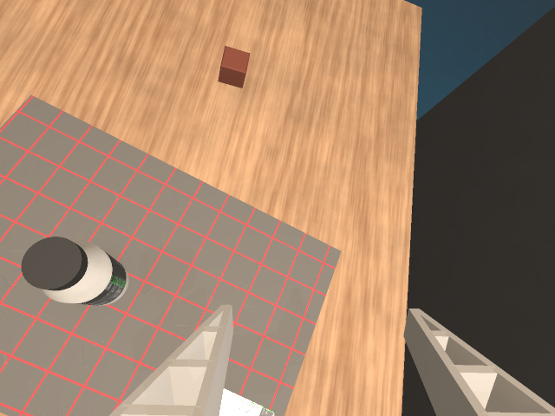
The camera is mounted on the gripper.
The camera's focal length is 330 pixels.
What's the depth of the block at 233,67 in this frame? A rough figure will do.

About 38 cm

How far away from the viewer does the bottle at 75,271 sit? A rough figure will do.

About 19 cm

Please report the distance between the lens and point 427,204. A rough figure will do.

About 70 cm

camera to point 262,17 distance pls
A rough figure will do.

About 46 cm

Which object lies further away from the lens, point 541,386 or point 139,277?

Point 541,386

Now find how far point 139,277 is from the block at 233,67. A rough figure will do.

About 25 cm

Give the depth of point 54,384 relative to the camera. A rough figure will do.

About 28 cm

